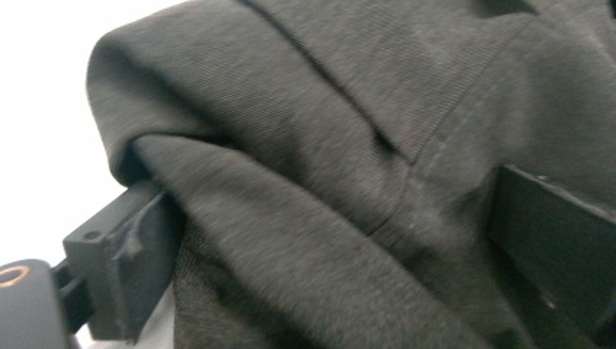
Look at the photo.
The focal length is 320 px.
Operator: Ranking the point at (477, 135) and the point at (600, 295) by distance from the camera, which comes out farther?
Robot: the point at (477, 135)
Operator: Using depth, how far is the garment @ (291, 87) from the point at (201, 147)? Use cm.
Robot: 2.8 centimetres
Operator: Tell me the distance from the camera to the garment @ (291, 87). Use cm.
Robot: 8.2 centimetres
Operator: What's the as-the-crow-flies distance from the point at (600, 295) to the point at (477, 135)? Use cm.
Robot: 4.5 centimetres
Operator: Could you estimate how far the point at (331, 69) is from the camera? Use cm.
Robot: 8.5 centimetres
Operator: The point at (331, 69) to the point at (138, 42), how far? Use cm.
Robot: 4.8 centimetres
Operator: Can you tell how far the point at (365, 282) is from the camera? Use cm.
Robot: 7.2 centimetres
